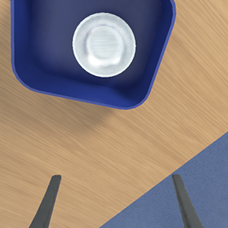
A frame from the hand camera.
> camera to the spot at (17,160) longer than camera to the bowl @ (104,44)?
yep
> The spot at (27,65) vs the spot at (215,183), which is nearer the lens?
The spot at (27,65) is nearer.
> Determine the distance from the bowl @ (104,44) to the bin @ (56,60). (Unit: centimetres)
Around 7.9 cm.
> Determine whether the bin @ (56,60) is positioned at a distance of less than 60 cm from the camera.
yep
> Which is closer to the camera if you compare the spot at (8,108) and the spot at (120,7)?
The spot at (120,7) is nearer.
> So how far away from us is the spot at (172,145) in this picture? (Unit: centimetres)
That's 42.5 cm.
